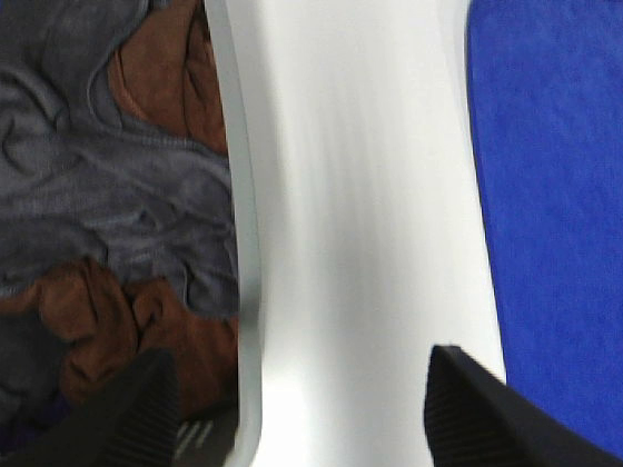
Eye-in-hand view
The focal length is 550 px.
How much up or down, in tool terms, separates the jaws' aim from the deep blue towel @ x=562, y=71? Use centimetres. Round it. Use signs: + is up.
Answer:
4
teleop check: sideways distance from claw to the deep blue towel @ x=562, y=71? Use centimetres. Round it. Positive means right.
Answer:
21
